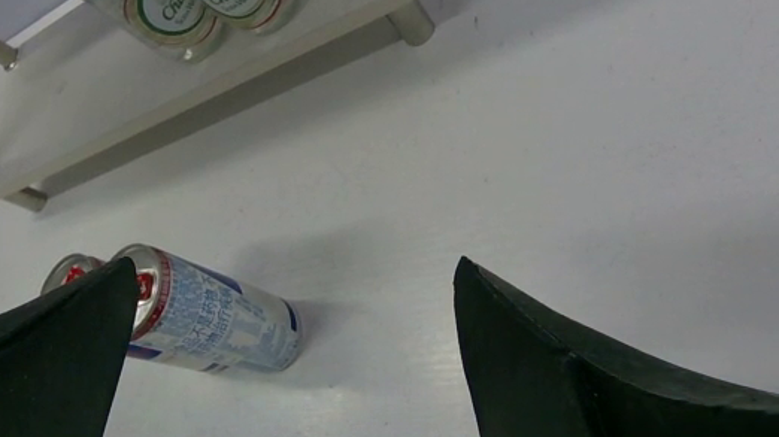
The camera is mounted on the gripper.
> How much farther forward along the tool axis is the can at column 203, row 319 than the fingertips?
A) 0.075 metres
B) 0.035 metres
A) 0.075 metres
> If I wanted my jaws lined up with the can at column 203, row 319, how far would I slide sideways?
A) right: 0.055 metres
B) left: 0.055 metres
B) left: 0.055 metres
